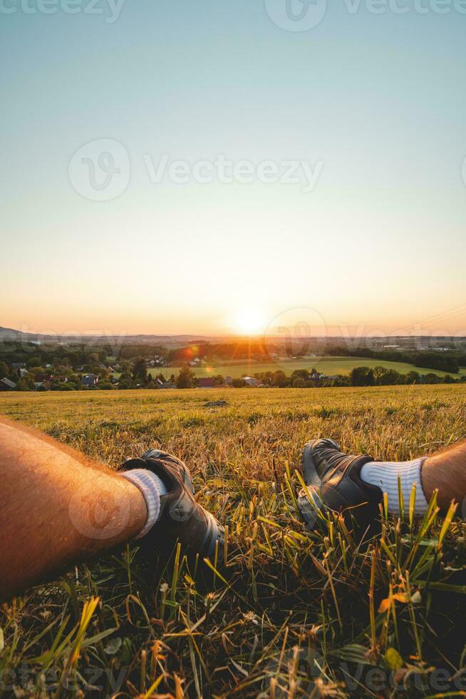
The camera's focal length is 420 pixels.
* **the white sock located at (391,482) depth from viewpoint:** 752 millimetres
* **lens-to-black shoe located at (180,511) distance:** 714 millimetres
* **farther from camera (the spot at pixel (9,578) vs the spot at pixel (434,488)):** the spot at pixel (434,488)
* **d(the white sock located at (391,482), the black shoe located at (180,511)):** 376 millimetres
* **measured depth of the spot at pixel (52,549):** 545 millimetres
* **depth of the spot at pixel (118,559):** 677 millimetres
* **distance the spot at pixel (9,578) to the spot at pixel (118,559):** 194 millimetres
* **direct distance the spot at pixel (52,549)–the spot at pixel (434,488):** 594 millimetres
